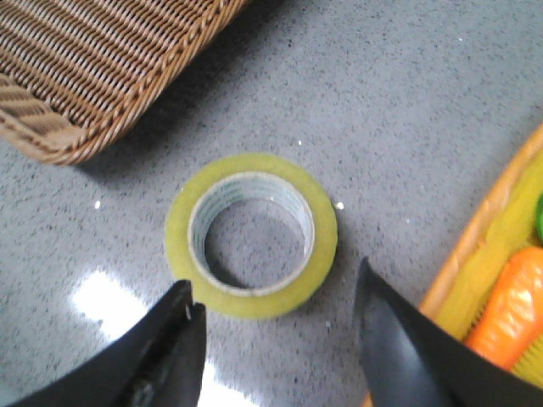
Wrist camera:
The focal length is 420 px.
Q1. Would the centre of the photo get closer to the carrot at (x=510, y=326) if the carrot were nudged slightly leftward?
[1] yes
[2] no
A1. [1]

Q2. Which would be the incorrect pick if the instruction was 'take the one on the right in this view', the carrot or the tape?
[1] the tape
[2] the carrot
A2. [1]

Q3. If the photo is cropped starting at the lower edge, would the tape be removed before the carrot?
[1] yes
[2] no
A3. [2]

